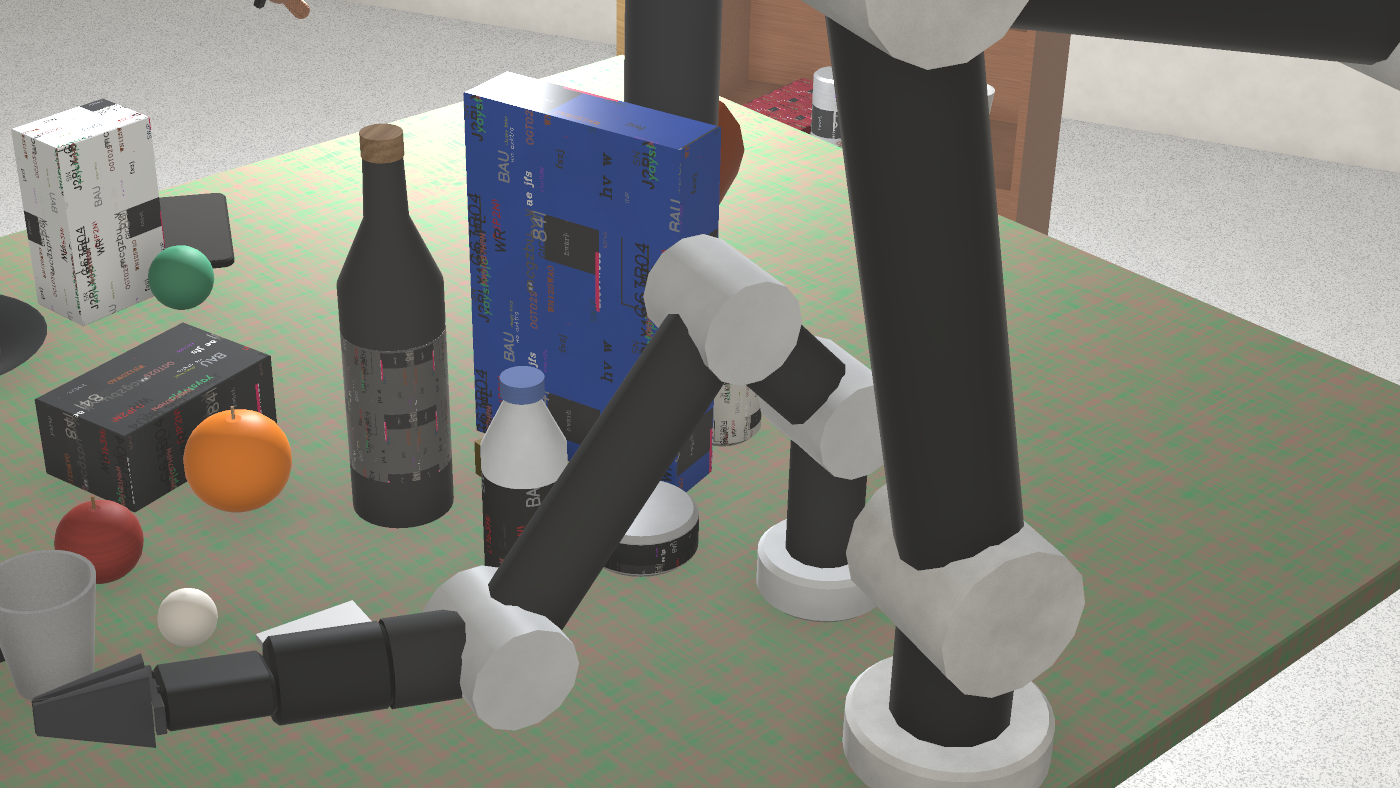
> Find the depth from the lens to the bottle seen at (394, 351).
~146 cm
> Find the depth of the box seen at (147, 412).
~154 cm
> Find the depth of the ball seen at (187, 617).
~138 cm
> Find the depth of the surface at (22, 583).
~136 cm
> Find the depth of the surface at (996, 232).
~111 cm
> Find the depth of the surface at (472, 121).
~152 cm
